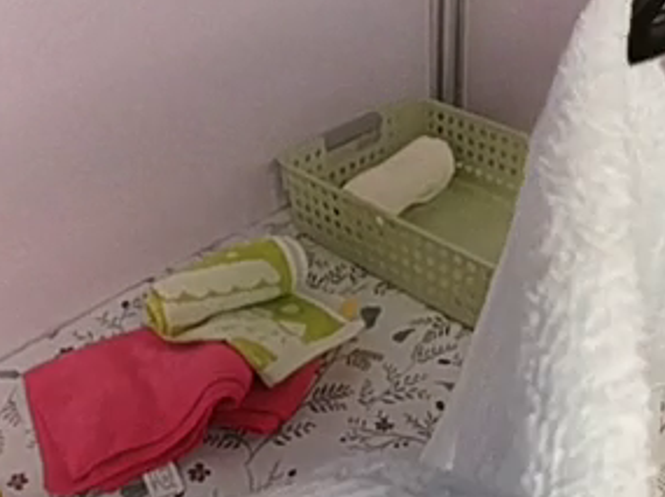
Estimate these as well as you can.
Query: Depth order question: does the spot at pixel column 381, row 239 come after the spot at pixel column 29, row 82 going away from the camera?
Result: yes
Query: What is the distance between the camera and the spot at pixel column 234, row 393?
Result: around 0.566 m
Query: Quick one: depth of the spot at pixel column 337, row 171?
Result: around 0.832 m
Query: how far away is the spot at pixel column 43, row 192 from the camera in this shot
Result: around 0.650 m
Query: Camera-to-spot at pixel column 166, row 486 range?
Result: around 0.548 m
